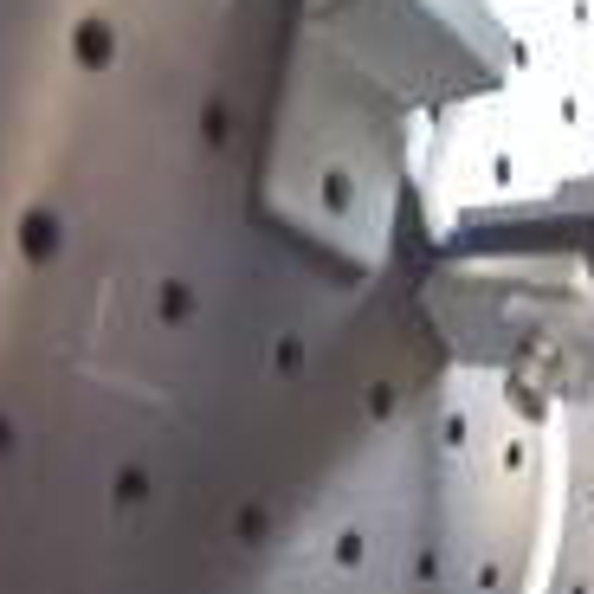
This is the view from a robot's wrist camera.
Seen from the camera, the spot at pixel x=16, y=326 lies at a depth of 4 in.
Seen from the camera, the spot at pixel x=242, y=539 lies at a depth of 5 in.
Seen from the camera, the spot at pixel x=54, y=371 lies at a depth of 4 in.
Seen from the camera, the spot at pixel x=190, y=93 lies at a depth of 4 in.
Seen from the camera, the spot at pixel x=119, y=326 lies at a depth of 4 in.
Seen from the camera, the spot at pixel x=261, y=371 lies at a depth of 5 in.
